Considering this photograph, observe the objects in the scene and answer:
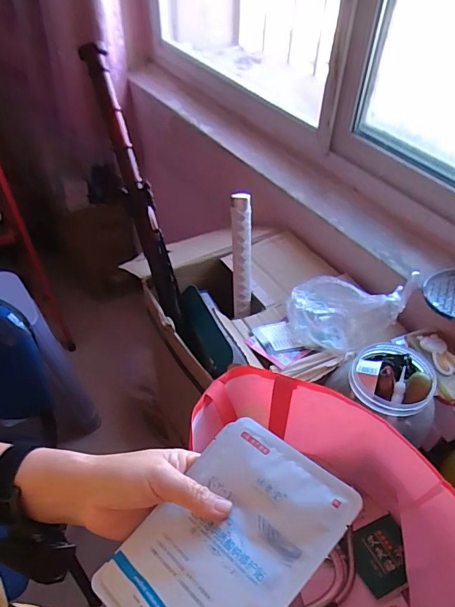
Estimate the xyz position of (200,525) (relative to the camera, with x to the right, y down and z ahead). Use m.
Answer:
(-0.019, 0.163, 0.276)

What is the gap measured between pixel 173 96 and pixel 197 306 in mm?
802

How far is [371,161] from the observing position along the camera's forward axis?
3.118ft

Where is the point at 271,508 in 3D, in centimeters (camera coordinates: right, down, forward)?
(3.2, 14.7, 27.0)

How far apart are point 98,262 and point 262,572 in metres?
1.850

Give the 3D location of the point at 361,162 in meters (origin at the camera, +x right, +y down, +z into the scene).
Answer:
(0.281, -0.271, 0.968)

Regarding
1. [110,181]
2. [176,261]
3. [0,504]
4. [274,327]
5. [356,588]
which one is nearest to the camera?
[0,504]

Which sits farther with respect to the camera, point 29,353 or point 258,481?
point 29,353

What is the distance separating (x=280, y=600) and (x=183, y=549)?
77mm

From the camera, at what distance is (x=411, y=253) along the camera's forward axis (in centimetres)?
83.2

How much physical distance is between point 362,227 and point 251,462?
28.10 inches

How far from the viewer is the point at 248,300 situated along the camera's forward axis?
858 mm

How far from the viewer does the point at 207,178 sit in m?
1.276

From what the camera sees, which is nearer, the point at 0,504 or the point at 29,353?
the point at 0,504

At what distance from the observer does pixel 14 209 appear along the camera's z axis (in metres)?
1.630

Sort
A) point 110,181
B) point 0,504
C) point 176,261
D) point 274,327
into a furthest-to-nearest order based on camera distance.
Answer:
point 110,181 → point 176,261 → point 274,327 → point 0,504

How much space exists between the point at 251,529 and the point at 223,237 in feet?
2.729

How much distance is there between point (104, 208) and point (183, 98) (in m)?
0.550

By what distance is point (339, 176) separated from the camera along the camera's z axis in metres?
1.014

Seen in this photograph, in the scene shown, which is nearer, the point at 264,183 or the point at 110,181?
the point at 264,183

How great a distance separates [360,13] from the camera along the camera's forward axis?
0.854 meters

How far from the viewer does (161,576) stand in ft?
0.842

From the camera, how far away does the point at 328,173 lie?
103.1 centimetres
